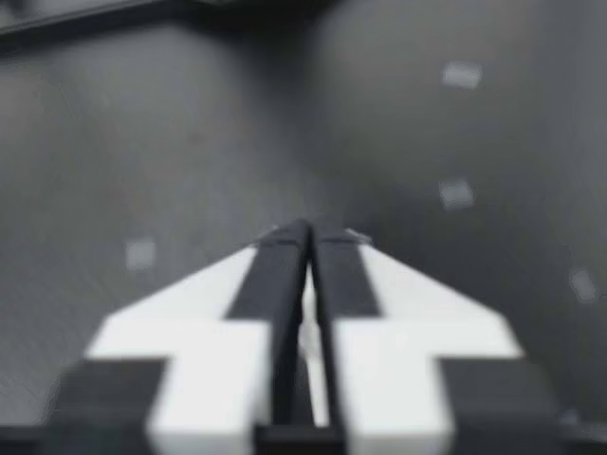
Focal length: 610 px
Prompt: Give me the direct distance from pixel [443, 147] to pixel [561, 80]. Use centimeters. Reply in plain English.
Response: Measured in 3D, the distance from pixel [443, 147] to pixel [561, 80] is 11.5 centimeters.

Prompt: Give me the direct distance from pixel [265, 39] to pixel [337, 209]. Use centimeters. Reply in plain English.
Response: Measured in 3D, the distance from pixel [265, 39] to pixel [337, 209] is 23.7 centimeters.

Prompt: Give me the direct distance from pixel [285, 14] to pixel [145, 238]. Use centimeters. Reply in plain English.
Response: Measured in 3D, the distance from pixel [285, 14] to pixel [145, 238] is 29.0 centimeters.

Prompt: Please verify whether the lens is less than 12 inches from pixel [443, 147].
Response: No.

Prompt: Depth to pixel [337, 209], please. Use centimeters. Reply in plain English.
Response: Pixel [337, 209] is at a depth of 40.6 centimeters.

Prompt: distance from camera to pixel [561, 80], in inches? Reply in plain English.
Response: Looking through the camera, pixel [561, 80] is about 18.1 inches away.

